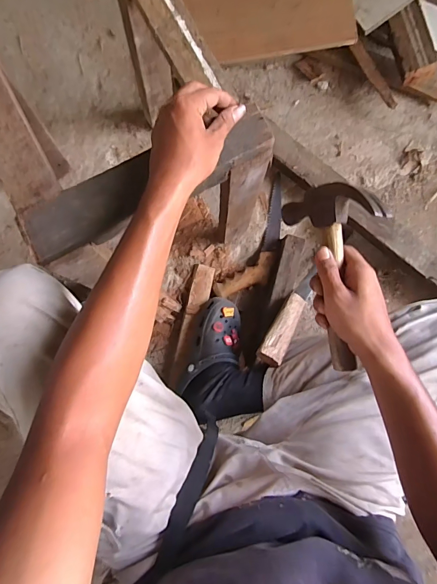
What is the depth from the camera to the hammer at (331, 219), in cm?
42.3
